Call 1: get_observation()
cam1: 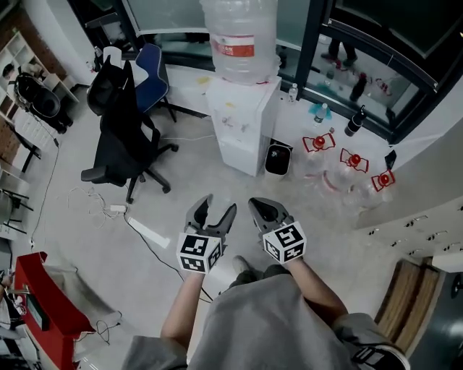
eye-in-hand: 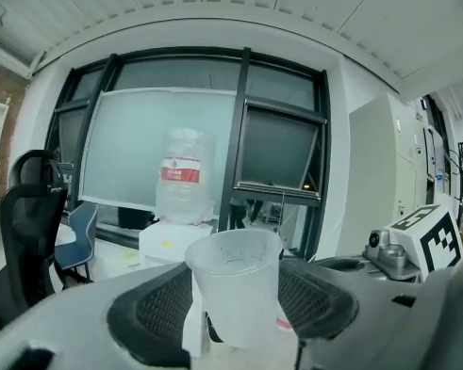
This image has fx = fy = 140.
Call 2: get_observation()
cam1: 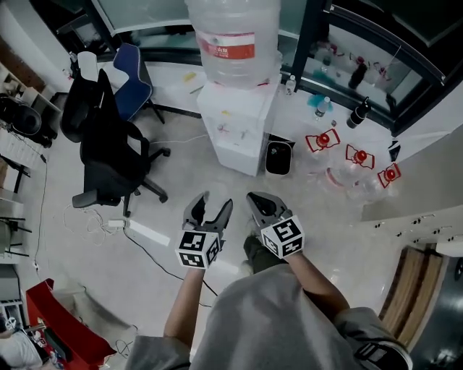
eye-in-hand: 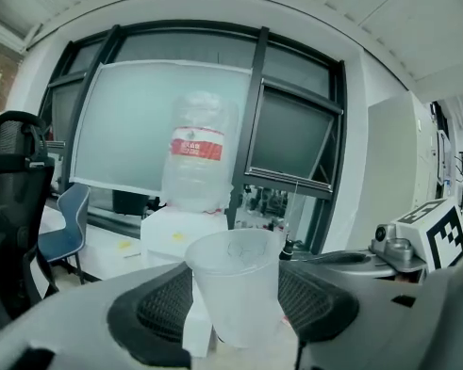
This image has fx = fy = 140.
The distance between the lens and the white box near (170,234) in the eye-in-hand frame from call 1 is 56 cm.
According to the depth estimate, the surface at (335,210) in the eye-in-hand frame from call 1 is 103 cm from the camera.
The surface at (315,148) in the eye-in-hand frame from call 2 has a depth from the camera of 131 cm.
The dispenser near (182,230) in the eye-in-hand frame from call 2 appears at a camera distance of 43 cm.
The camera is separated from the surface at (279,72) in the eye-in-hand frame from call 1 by 140 cm.
